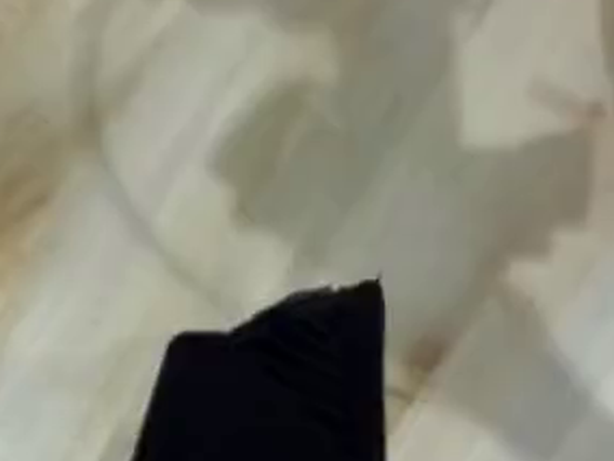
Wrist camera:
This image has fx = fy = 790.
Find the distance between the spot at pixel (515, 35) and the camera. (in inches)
Around 16.6in.
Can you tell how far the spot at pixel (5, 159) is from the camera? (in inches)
Around 17.5in.
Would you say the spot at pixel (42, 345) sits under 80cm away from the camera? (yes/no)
Yes.
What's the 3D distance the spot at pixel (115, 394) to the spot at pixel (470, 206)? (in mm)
Around 229mm.
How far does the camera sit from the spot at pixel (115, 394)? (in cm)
Around 46.3cm.
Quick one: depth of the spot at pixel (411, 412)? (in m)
Around 0.457m.
